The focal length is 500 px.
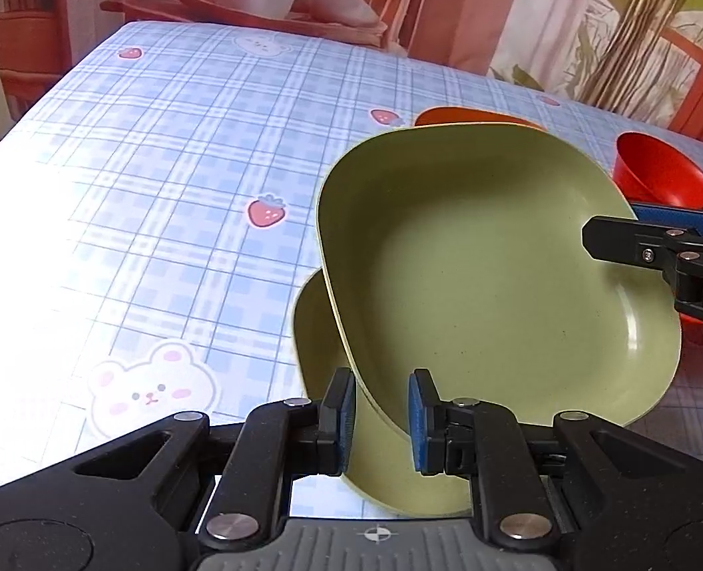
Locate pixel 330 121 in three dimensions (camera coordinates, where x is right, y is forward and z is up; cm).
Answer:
(-1.8, 38.6, 13.1)

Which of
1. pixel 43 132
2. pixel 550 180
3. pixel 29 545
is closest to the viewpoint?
pixel 29 545

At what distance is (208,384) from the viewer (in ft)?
0.759

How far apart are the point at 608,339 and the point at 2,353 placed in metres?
0.300

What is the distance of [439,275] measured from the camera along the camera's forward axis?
21.3 cm

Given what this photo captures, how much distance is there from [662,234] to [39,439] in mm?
298

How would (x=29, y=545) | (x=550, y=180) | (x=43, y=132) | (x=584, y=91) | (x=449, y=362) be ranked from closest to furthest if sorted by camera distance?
(x=29, y=545), (x=449, y=362), (x=550, y=180), (x=43, y=132), (x=584, y=91)

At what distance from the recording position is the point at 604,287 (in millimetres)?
214

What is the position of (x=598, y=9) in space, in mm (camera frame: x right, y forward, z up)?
(302, 493, 338)

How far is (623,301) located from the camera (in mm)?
208

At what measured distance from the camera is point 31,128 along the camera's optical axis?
1.080 ft

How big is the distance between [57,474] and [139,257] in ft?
0.733

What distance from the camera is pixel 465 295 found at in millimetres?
210

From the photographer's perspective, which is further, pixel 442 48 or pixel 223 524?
pixel 442 48

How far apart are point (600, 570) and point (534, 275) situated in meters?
0.183

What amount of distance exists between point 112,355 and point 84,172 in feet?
0.498

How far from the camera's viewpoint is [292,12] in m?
0.562

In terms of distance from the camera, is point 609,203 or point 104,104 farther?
point 104,104

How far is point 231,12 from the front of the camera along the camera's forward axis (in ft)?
1.866

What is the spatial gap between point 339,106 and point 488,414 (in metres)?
0.354

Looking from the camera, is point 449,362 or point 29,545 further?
point 449,362

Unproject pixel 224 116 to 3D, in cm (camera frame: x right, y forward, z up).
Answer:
(-10.1, 37.0, 13.1)

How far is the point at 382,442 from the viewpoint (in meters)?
0.219
